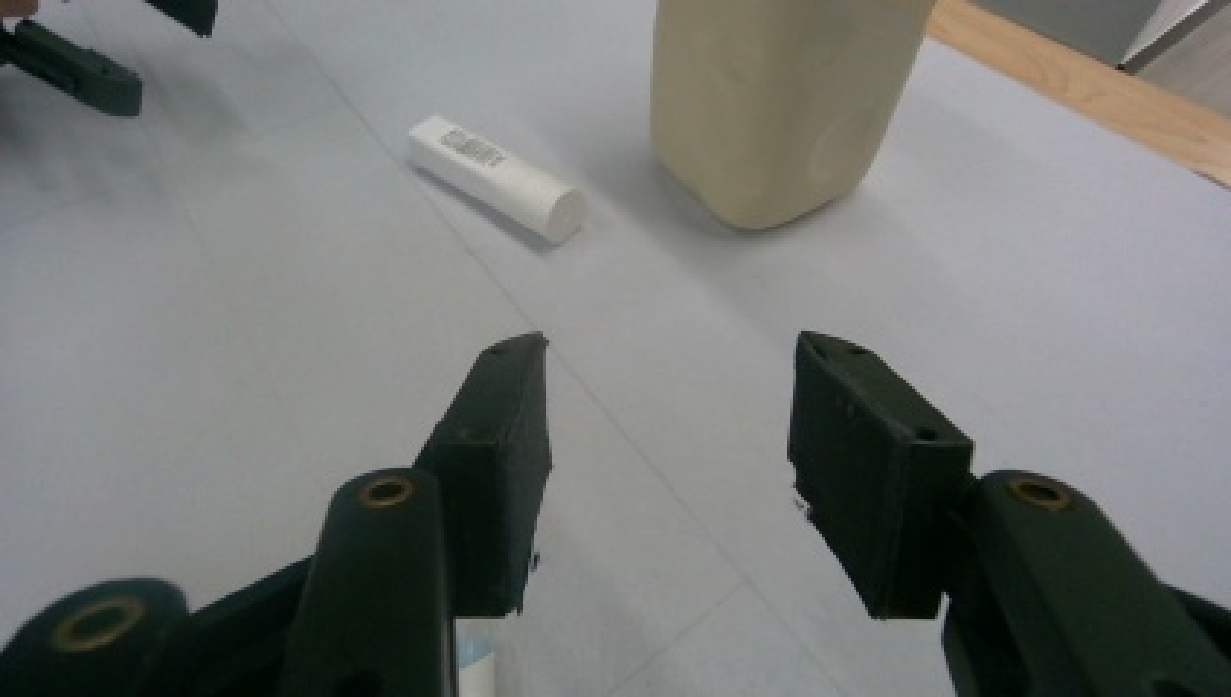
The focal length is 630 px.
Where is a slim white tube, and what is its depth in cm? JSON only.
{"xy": [454, 152], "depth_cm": 27.3}
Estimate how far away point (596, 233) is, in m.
0.27
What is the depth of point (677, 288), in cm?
25.4
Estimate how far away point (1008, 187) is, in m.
0.29
